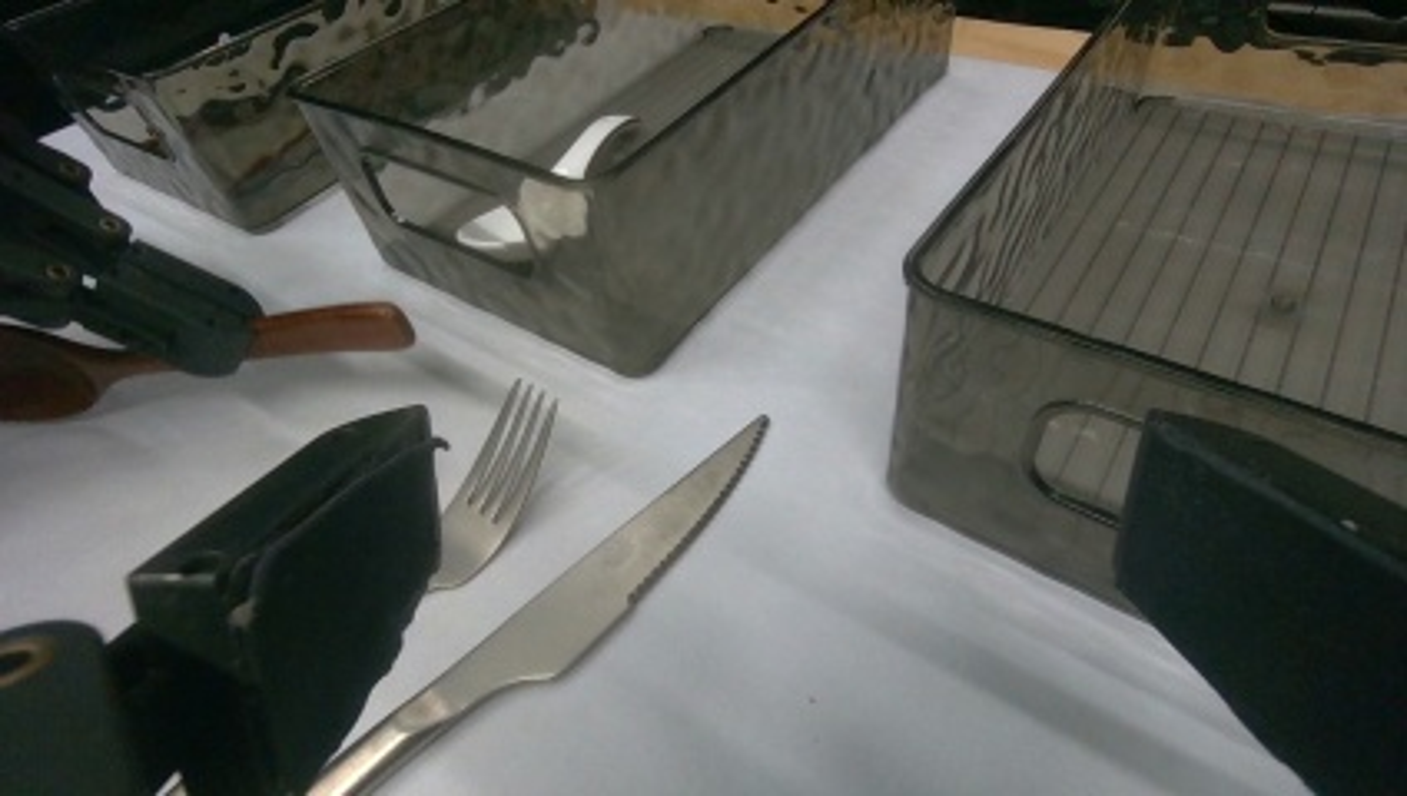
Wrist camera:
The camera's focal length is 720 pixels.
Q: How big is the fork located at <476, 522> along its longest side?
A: 6.1 centimetres.
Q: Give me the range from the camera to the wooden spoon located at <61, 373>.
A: 24.4 centimetres.
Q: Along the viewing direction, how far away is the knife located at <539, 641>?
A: 18.3 centimetres.
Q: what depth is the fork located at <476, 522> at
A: 20.9 centimetres.
